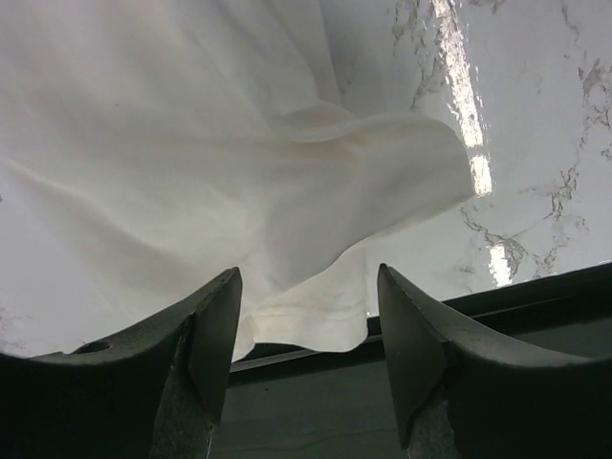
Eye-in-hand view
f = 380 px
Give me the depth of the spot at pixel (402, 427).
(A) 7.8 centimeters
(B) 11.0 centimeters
B
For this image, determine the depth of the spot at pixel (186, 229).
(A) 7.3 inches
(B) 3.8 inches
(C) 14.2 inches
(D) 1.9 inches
A
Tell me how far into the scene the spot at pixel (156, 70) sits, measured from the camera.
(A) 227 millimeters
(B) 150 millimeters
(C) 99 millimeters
B
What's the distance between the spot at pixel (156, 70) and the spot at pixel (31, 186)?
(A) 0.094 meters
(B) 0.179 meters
A
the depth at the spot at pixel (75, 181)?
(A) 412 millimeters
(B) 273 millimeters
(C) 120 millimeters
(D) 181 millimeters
D
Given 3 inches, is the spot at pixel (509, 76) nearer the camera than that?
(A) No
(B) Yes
A
